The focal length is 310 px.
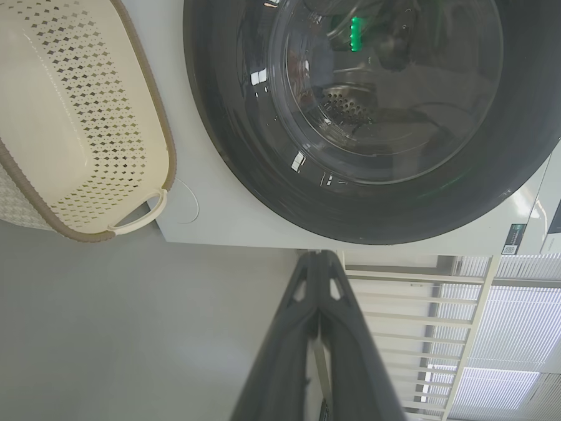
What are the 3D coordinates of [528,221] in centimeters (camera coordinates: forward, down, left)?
(40.8, 1.7, -37.2)

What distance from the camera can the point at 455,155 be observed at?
0.374 meters

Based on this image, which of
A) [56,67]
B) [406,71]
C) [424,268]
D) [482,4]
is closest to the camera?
[482,4]

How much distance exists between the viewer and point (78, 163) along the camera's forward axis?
499 mm

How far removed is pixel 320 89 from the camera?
0.418 metres

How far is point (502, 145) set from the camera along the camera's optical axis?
1.105 feet

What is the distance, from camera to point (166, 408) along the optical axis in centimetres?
68.2

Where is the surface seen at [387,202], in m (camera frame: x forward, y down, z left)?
(0.424, -0.012, -0.154)

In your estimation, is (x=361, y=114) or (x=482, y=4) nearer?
(x=482, y=4)

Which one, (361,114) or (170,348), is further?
(170,348)

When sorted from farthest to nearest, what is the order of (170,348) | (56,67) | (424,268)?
(424,268) > (170,348) > (56,67)

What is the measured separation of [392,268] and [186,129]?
4.591 ft

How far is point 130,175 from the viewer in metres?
0.495

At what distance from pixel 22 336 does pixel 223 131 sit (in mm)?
363

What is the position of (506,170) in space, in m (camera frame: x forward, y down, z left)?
(0.342, -0.050, -0.282)

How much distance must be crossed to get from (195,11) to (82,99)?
230mm

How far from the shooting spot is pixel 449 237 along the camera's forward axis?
1.503ft

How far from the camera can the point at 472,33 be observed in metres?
0.316

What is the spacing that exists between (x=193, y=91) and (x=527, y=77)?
0.395 m

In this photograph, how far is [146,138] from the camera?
0.487 metres

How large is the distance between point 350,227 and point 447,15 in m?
0.297

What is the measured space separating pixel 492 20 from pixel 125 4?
1.436 feet
